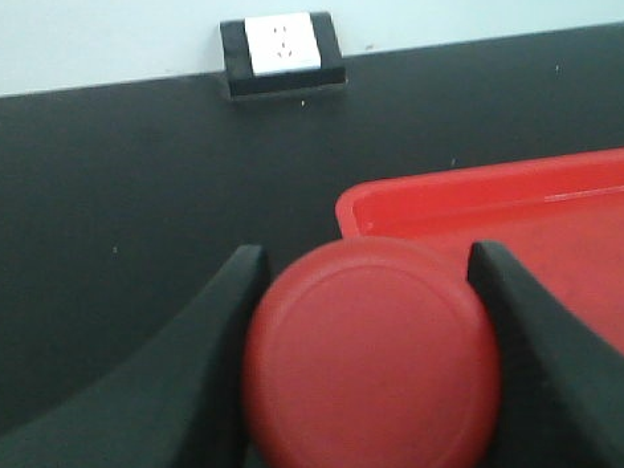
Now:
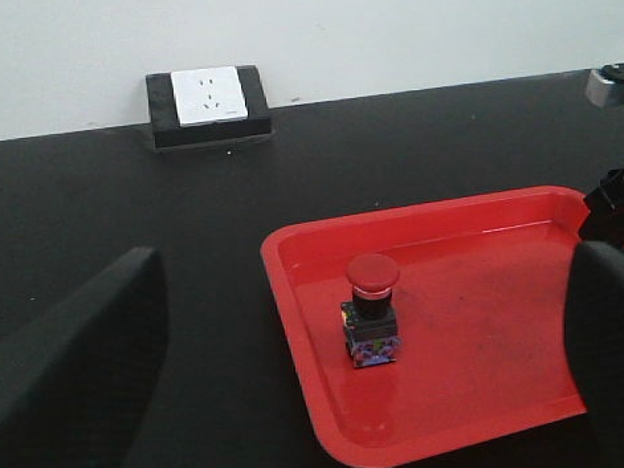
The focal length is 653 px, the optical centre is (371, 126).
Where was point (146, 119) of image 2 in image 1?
[221, 67]
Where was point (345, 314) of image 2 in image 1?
hidden
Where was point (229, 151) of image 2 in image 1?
[303, 101]
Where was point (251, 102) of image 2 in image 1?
[324, 51]
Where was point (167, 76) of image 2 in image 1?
[241, 23]
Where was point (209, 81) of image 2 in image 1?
[283, 28]
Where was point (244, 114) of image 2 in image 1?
[317, 63]
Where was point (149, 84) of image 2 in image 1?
[223, 31]
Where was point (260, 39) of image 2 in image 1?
out of view
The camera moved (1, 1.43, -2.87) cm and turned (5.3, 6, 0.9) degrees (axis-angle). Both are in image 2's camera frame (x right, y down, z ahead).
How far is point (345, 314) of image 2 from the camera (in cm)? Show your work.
Match in image 1: hidden, so can't triangulate
Depth: about 47.4 cm
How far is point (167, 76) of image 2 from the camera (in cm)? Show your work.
Match in image 1: (241, 23)
Lens distortion: small
Without the rotation = (241, 23) rotated by (-5.3, -6, -0.9) degrees = (169, 85)
Shift in y = 85 - 76 = 9 px, too small to triangulate
Depth: about 86.6 cm
